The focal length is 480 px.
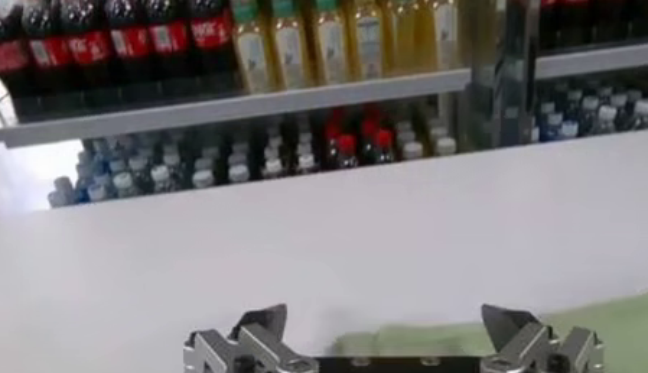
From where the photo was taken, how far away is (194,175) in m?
0.985

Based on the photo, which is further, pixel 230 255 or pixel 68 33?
pixel 68 33

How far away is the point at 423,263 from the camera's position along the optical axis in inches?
11.13

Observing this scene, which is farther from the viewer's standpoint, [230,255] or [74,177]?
[74,177]

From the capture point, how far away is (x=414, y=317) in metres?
0.246

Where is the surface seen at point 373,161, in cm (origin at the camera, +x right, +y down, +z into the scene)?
(10.2, -5.1, 98.1)

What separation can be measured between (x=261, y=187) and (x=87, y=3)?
652 millimetres

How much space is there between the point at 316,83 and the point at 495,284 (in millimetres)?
718

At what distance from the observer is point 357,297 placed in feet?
0.870

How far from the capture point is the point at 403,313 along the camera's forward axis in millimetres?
250

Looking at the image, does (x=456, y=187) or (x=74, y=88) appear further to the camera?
(x=74, y=88)

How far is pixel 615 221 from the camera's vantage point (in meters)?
0.293

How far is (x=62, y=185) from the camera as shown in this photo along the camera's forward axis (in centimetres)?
103.5

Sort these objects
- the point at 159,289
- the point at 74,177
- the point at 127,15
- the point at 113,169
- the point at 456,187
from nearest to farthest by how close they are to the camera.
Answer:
1. the point at 159,289
2. the point at 456,187
3. the point at 127,15
4. the point at 113,169
5. the point at 74,177

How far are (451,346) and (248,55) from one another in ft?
2.463

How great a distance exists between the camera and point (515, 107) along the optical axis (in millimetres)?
827

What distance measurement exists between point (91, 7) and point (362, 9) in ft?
1.541

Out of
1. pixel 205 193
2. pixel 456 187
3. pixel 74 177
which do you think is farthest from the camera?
pixel 74 177

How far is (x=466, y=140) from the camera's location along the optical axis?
0.957 m

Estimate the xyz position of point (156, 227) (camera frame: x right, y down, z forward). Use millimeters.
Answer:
(-123, 31, 361)

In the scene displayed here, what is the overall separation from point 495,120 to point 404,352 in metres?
0.715

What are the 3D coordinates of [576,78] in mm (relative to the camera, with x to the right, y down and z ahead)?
(622, -264, 1136)

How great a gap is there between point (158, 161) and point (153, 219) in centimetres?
72.0
